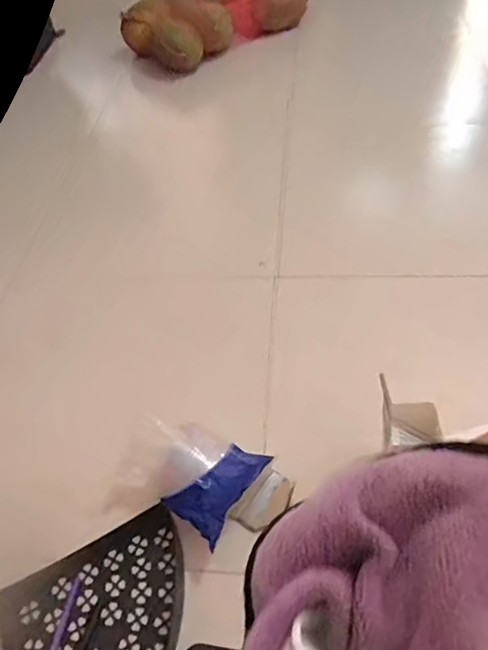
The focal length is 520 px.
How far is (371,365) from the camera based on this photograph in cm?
106.8

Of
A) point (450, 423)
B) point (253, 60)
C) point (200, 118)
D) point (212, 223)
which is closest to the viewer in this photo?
point (450, 423)

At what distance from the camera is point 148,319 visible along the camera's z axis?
49.92 inches

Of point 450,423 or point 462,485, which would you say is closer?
point 462,485

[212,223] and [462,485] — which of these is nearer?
[462,485]

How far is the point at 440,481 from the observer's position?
0.574 feet

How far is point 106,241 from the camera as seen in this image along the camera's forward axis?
49.40 inches

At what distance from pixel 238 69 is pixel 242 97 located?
0.336ft

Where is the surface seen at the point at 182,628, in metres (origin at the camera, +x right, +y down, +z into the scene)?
(-0.082, 0.406, 0.695)

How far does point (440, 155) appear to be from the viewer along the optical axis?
176.4 centimetres

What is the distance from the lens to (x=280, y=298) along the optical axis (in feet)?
3.59

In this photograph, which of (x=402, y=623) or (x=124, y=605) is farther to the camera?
(x=124, y=605)

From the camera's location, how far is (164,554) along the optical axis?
29.73 inches

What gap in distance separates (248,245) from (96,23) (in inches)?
45.68

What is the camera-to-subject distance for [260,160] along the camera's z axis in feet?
5.80

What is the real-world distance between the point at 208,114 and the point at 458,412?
1.15 metres

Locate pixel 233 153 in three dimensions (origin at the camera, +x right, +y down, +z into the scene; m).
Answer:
(-0.035, -0.567, 1.744)

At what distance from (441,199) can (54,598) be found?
71.63 inches

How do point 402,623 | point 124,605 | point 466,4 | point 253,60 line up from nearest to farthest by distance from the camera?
point 402,623, point 124,605, point 253,60, point 466,4

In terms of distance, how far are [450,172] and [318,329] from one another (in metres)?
1.07

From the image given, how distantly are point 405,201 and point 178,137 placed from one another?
869 mm

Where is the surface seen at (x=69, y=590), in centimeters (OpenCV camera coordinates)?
(-24.3, 37.0, 72.5)

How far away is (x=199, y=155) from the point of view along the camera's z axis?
1.79 metres
